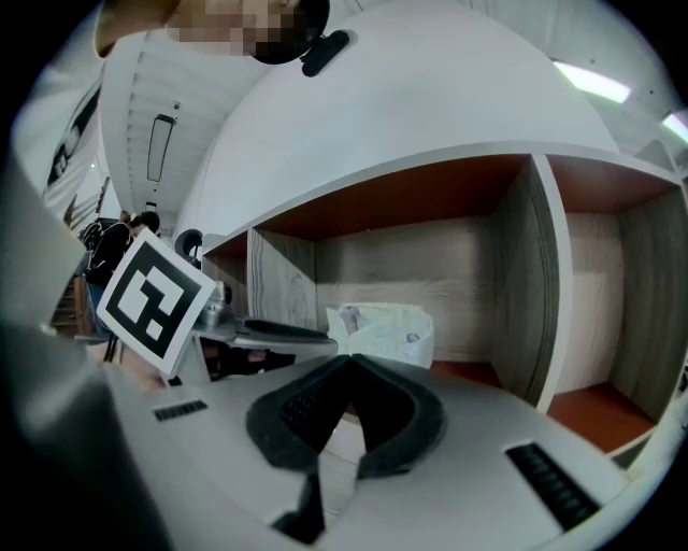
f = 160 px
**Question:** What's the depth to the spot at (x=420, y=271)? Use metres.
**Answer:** About 0.217 m.

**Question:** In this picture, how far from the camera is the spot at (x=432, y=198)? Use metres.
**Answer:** About 0.143 m.

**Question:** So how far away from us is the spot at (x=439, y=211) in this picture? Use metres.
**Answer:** About 0.174 m.

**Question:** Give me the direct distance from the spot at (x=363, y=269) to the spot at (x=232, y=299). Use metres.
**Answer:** About 0.413 m.

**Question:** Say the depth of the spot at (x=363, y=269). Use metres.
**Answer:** About 0.262 m.

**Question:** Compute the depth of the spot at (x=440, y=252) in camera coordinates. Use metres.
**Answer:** About 0.204 m.

